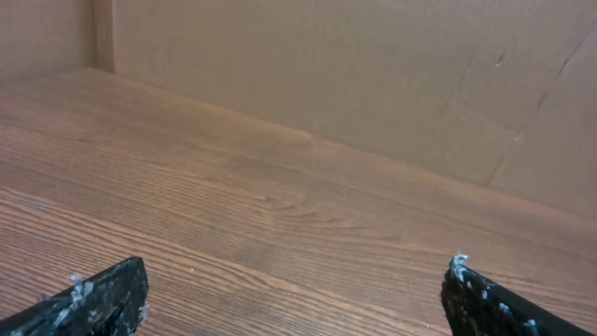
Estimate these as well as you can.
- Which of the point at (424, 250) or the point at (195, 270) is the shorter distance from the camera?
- The point at (195, 270)
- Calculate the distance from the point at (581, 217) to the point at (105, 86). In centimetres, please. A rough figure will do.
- 96 centimetres
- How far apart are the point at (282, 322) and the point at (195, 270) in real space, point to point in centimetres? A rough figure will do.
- 9 centimetres
